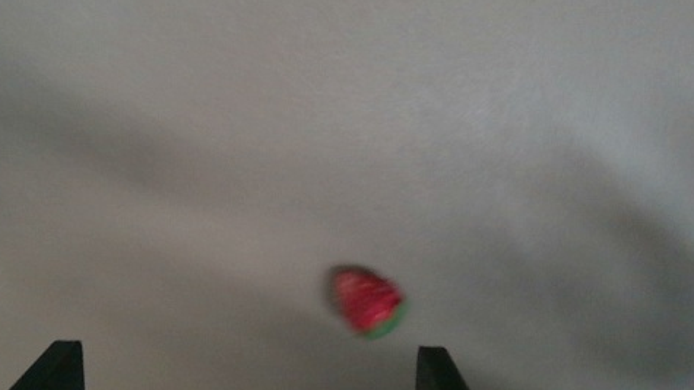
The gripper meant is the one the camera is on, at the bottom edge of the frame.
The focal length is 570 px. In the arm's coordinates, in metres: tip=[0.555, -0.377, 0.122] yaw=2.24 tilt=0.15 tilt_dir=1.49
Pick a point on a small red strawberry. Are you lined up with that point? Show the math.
Small red strawberry: pixel (371, 303)
Going straight down, the gripper lands at: (239, 242)
Offset right in the image ≈ 0.067 m
Offset up in the image ≈ -0.034 m
Image right, in the arm's axes = (cos(yaw), sin(yaw)) = (cos(2.24), sin(2.24)) = (-0.620, 0.784)
Image up, in the arm's axes = (-sin(yaw), cos(yaw)) = (-0.784, -0.620)
Move = offset right × image right + offset up × image up = 0.067 × (-0.620, 0.784) + (-0.034) × (-0.784, -0.620) = (-0.015, 0.074) m
Goal = tip + move = (0.555, -0.377) + (-0.015, 0.074) = (0.540, -0.303) m
Distance to move = √((-0.015)² + 0.074²) = 0.076 m
Lined up (within 0.02 m)? 0.076 ≥ 0.02, so no
